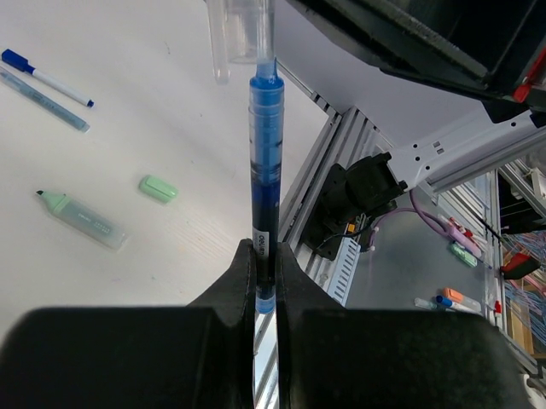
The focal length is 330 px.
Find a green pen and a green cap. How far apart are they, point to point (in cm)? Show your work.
Green pen: pixel (81, 220), depth ~ 36.1 cm
Green cap: pixel (158, 187), depth ~ 41.9 cm
Offset across the image ~ 7.5 cm
Depth offset = 41.9 - 36.1 = 5.8 cm
Straight-line distance = sqrt(offset across the image**2 + depth offset**2) = sqrt(7.5**2 + 5.8**2) = 9.5 cm
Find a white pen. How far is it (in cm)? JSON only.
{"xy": [47, 78], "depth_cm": 40.5}
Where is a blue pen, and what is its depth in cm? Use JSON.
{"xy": [264, 170], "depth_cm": 9.8}
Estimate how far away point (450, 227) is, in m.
0.783
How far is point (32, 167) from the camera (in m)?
0.364
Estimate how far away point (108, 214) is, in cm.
38.9
